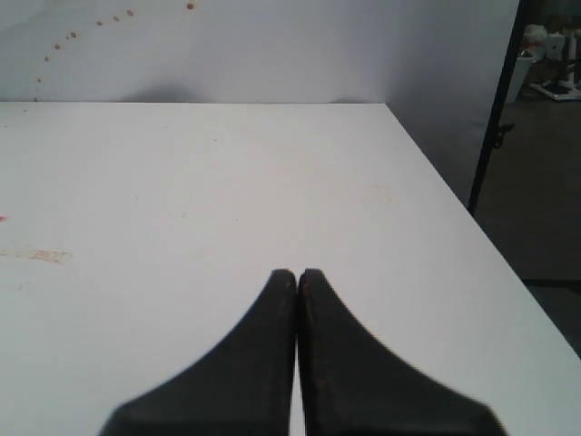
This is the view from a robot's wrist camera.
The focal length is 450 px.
What's the camera depth reading for point (561, 56)? Answer in inches.
around 142.2in

Point (247, 286) and point (236, 79): which one is nearer to the camera?
point (247, 286)

Okay, point (310, 108) versus point (579, 182): which one's closer to the camera?
point (310, 108)

